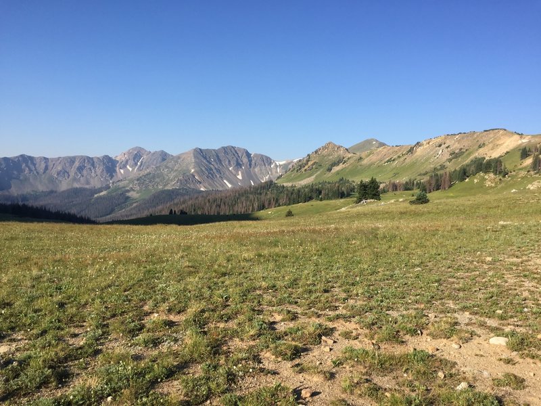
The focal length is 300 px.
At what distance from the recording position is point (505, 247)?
22.6 meters

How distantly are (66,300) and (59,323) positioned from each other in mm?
2581

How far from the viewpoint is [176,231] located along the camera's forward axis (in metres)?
49.8

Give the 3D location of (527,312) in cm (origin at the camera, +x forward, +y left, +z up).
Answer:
(1131, -958, -410)

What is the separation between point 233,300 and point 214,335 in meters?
3.45

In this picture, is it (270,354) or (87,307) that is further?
(87,307)

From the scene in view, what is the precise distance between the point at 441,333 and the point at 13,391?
12.2m

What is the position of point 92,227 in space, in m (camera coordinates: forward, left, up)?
(55.56, 32.54, -4.40)

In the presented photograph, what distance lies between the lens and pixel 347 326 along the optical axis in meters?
11.0

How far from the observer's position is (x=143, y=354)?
9.11m

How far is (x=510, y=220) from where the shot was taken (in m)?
35.7

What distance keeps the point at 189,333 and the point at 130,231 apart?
4586 centimetres

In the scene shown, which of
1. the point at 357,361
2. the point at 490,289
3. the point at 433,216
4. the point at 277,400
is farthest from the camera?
the point at 433,216

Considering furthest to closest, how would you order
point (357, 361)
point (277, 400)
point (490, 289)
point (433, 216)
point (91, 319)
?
point (433, 216) > point (490, 289) > point (91, 319) > point (357, 361) > point (277, 400)

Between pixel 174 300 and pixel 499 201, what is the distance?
187 ft

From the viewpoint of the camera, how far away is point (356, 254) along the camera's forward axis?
22.9 meters

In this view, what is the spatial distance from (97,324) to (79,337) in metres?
0.91

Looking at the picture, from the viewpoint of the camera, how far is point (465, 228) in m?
32.2

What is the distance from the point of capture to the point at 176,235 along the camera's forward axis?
4178 centimetres

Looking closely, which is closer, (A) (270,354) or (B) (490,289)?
(A) (270,354)

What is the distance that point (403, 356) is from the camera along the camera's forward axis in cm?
859

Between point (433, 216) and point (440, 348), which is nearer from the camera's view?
point (440, 348)

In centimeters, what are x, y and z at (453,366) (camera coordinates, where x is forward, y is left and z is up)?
(827, -499, -445)
